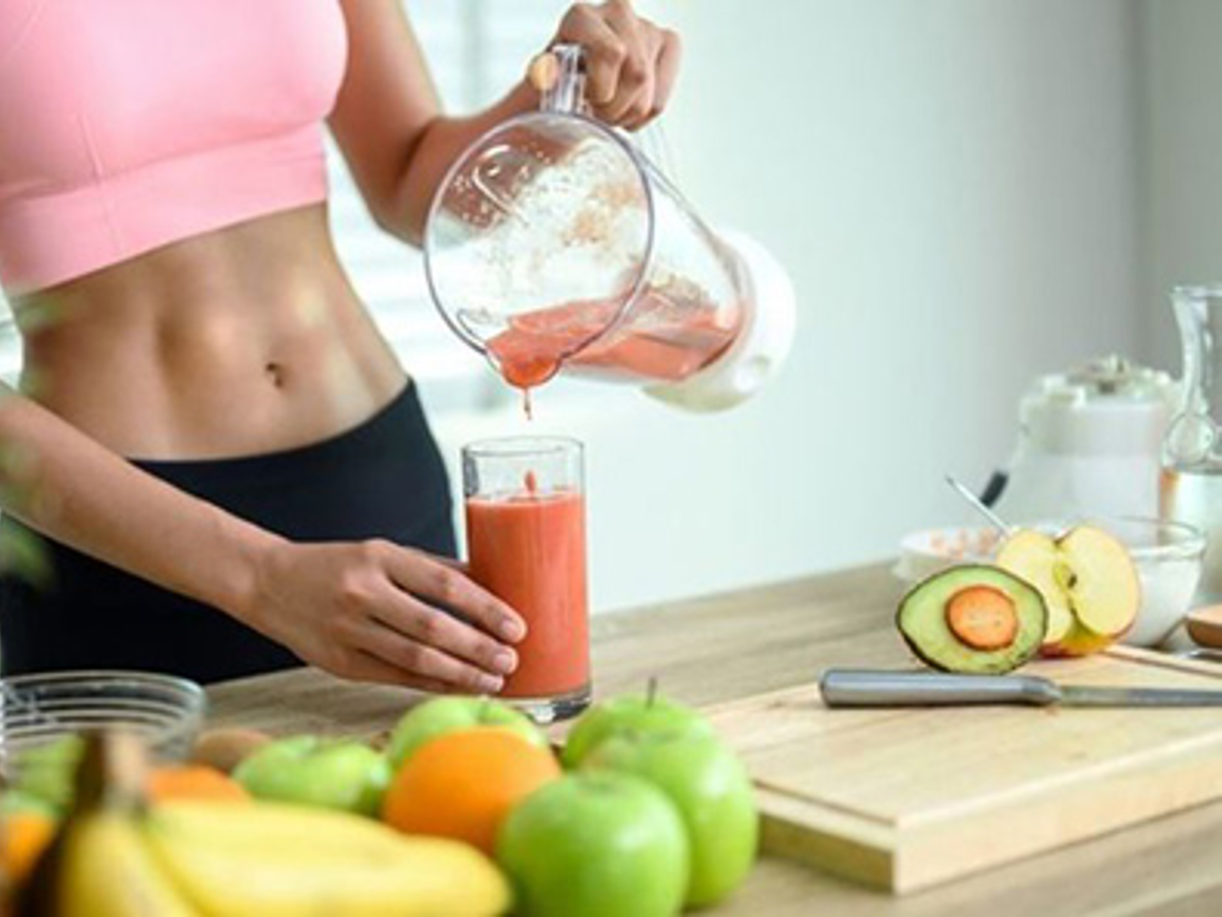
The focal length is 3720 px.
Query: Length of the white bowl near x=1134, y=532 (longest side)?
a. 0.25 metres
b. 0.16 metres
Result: b.
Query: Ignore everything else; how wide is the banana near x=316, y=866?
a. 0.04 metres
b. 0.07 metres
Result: a.
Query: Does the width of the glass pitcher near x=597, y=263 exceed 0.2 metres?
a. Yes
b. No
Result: b.
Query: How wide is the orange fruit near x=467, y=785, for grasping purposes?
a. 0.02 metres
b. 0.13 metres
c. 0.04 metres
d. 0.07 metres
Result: d.
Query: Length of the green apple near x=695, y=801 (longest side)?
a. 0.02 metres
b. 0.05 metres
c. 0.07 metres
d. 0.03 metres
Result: c.
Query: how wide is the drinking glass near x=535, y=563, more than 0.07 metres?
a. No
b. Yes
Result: a.
